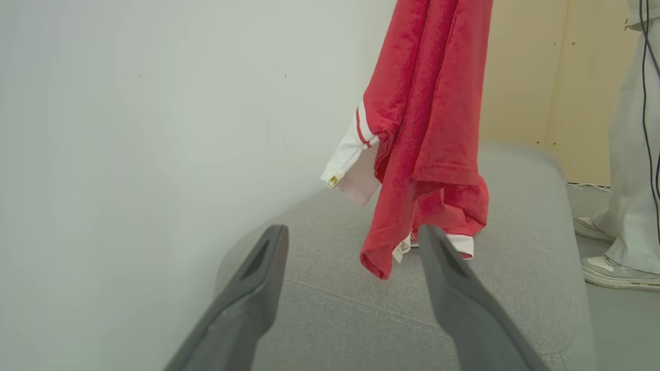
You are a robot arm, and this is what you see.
The spot at pixel (34, 11) appears at a camera distance of 15.2 inches.
From the lens, the spot at pixel (631, 280) is about 30.4 inches away.
The camera is separated from the spot at pixel (641, 296) by 29.6 inches.
